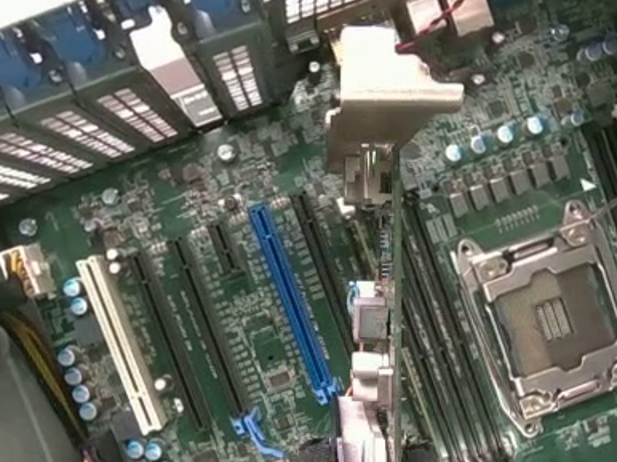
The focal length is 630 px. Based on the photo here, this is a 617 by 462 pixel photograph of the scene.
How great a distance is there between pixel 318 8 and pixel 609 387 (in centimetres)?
22.1

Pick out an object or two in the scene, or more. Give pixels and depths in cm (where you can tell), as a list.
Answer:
- gpu [366, 354]
- green motherboard [221, 371]: 29.6 cm
- open processor socket [547, 323]: 29.8 cm

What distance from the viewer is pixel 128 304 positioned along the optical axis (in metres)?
0.298

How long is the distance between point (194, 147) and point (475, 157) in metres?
0.134

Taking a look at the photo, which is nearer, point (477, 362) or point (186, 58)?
point (186, 58)

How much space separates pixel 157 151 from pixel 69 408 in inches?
5.05

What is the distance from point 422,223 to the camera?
0.300 meters

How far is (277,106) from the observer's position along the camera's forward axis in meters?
0.305

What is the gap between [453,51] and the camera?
304 millimetres

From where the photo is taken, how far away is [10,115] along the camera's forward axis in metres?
0.198

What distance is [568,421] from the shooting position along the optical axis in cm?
29.8

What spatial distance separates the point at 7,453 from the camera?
245 millimetres

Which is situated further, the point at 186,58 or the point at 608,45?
the point at 608,45

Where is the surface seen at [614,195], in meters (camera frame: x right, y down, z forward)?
(0.148, -0.017, 0.300)

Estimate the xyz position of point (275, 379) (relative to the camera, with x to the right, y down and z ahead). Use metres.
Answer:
(-0.016, 0.072, 0.299)

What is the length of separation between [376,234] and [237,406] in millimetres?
105

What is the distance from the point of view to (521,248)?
29.9 cm
